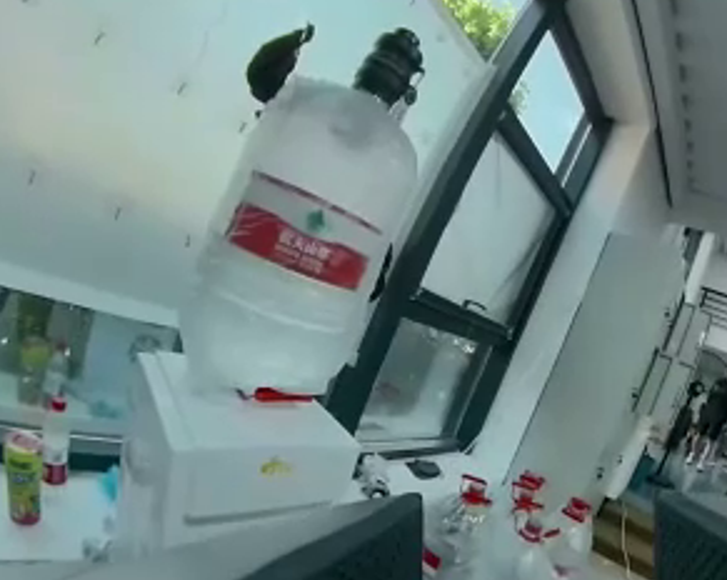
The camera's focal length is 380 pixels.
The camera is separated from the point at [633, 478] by 2.30 m.
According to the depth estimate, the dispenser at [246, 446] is 0.49 m from the camera.
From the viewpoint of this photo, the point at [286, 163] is 0.51 m away.
